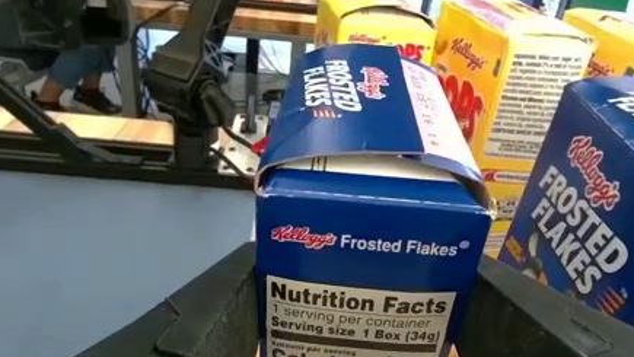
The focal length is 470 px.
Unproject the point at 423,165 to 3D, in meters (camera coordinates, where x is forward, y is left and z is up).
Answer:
(0.084, -0.019, 0.002)

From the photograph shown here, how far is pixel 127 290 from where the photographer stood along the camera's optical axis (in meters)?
0.45

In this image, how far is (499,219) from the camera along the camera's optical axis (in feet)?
0.79

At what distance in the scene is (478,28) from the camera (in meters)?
0.22

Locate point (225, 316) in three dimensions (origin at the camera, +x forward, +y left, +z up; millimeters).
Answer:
(73, 14, -21)

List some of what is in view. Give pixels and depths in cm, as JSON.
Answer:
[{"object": "blue box", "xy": [362, 293], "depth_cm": 8.6}]

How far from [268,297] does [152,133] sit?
0.70 meters

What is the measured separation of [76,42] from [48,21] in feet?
0.07

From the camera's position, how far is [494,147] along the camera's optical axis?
0.720 feet

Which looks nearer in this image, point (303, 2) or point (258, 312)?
point (258, 312)

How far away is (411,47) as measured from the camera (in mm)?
198

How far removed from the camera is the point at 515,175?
0.23 m

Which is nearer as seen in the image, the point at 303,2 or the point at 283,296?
the point at 283,296

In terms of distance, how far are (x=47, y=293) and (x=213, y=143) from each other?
27.0cm

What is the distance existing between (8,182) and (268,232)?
62.8 centimetres

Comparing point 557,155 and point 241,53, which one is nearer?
point 557,155

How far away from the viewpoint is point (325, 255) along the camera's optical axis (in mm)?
83

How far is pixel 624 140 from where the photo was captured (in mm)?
107
